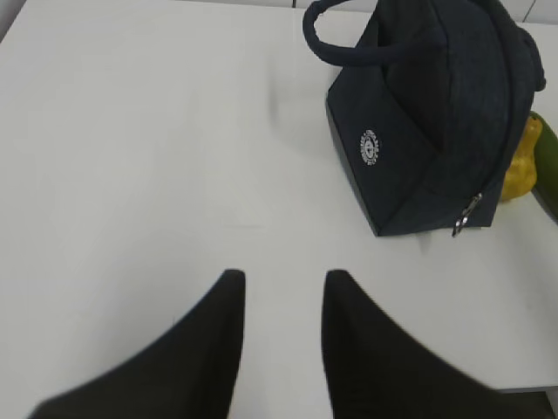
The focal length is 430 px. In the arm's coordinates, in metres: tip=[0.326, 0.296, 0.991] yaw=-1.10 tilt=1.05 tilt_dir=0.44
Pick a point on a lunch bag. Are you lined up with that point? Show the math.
Lunch bag: pixel (427, 131)
Where the gripper would land if it went straight down: below the image
Gap right in the image ≈ 0.116 m
Gap up in the image ≈ 0.195 m
Image right, in the arm's axes = (cos(yaw), sin(yaw)) = (cos(-1.10), sin(-1.10)) = (0.454, -0.891)
Image up, in the arm's axes = (-sin(yaw), cos(yaw)) = (0.891, 0.454)
Move = gap right · image right + gap up · image up = 0.116 · (0.454, -0.891) + 0.195 · (0.891, 0.454) = (0.226, -0.015) m
New position = tip + move = (0.326, 0.296) + (0.226, -0.015) = (0.552, 0.281) m
Length of the move = √(0.226² + (-0.015)²) = 0.226 m
Lined up (within 0.02 m)? 0.226 ≥ 0.02, so no
